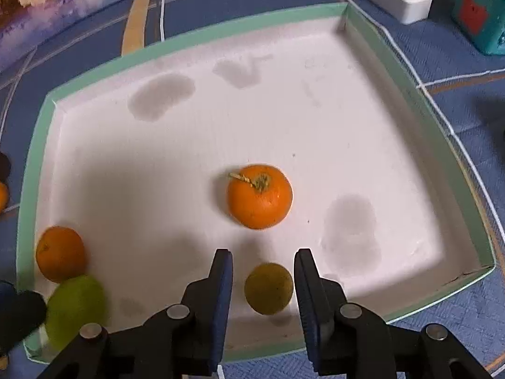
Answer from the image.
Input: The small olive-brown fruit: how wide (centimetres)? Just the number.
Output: 2.5
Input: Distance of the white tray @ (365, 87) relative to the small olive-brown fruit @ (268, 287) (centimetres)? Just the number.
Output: 16.1
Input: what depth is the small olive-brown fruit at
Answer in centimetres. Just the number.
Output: 13.1
